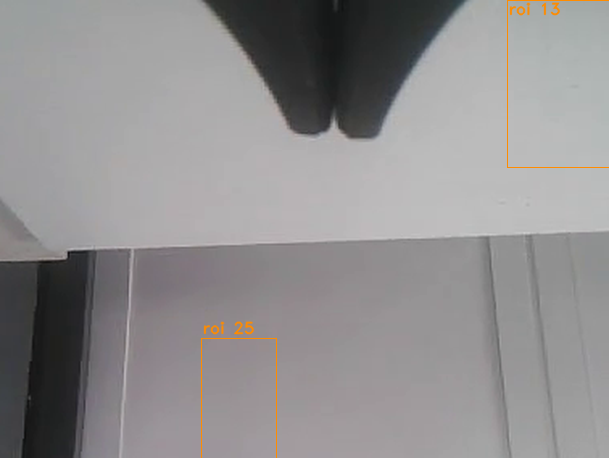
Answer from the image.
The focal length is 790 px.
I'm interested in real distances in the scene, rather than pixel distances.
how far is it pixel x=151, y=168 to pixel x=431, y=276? about 625 mm
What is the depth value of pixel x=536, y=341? about 1098 mm
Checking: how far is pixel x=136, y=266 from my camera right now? about 1186 mm
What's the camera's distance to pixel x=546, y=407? about 1059 mm
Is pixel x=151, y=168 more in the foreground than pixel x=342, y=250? yes
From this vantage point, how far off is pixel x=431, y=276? about 1148 mm
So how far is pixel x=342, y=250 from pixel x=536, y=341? about 308 mm
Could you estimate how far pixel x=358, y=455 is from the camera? about 1048 mm
